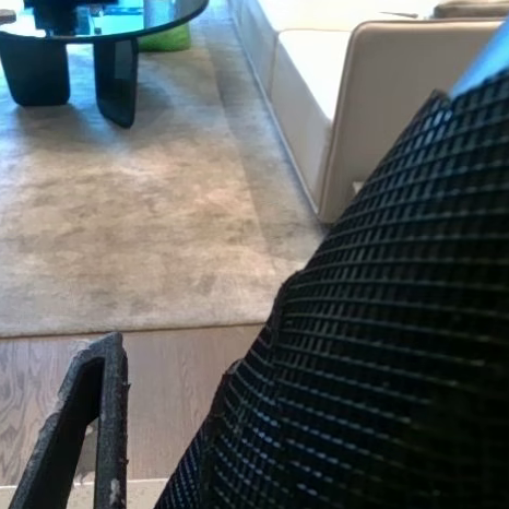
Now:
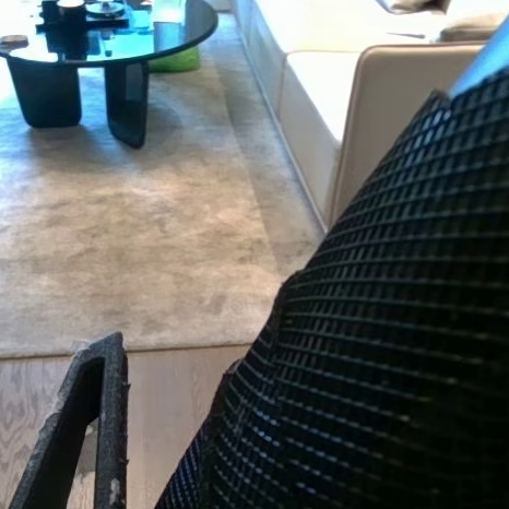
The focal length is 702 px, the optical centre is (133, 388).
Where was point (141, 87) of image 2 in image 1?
[130, 66]
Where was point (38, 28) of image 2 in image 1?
[26, 3]
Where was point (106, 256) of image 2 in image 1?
[94, 235]
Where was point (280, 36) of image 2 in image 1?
[271, 14]
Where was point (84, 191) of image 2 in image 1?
[72, 171]
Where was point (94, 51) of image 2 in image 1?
[83, 28]
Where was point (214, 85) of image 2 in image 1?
[205, 65]
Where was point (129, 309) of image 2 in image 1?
[117, 289]
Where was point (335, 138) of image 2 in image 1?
[327, 117]
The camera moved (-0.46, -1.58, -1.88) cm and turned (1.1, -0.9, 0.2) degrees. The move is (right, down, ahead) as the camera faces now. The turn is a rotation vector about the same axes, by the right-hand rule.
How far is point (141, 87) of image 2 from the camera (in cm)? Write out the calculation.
Same point in image 1: (130, 66)
Lens distortion: small
Without the rotation = (130, 66) rotated by (-1.1, 0.9, -0.2) degrees = (140, 82)
Disparity in y = 82 - 87 = -5 px, too small to triangulate
Depth ≈ 272.0 cm
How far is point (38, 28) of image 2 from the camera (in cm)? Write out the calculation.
Same point in image 1: (26, 3)
Lens distortion: small
Without the rotation = (26, 3) rotated by (-1.1, 0.9, -0.2) degrees = (37, 22)
Disparity in y = 22 - 28 = -6 px, too small to triangulate
Depth ≈ 256.3 cm
